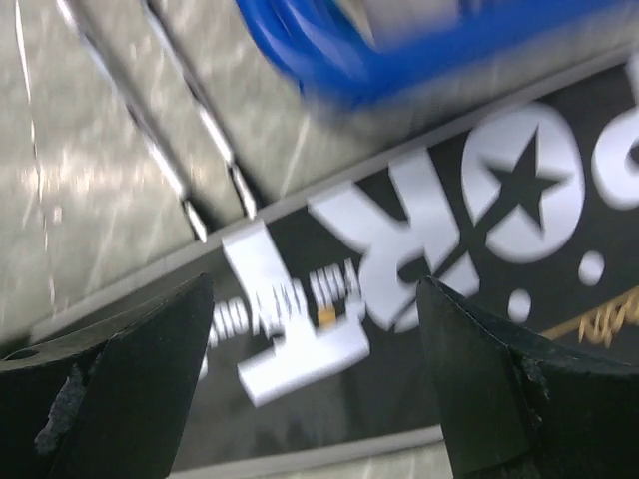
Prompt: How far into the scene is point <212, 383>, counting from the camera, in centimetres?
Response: around 24.6 cm

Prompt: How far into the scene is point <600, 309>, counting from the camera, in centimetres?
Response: around 27.6 cm

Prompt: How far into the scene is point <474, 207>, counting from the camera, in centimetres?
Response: around 26.8 cm

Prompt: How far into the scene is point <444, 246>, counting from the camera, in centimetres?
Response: around 26.4 cm

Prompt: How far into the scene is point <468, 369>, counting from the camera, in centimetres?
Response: around 9.3 cm

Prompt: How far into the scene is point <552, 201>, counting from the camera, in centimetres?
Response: around 27.8 cm

